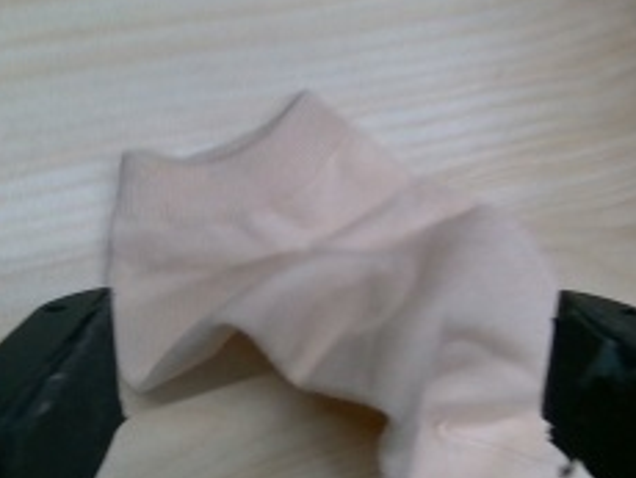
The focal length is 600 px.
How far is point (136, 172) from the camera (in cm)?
17.3
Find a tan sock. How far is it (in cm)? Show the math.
Position in the image: (283, 241)
Opposite edges: (123, 168), (556, 461)
Span in the image = √((556 − 123)² + (461 − 168)²) = 523 px
Physical span ≈ 15.0 cm
Distance from the camera = focal length × physical span / span in the image = 600 × 15.0 / 523 = 17.2 cm
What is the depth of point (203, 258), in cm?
17.2
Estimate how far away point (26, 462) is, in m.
0.066
